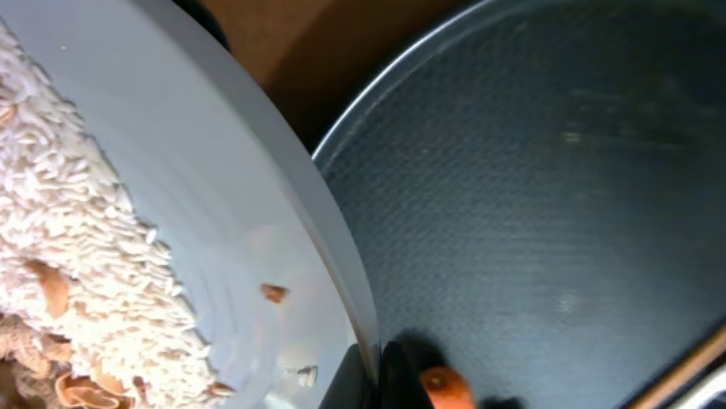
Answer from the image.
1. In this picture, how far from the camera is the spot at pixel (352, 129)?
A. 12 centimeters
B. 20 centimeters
B.
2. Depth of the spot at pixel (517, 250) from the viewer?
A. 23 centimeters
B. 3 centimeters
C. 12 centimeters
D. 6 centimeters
A.
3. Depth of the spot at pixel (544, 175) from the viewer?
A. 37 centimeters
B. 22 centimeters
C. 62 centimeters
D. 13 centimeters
B.
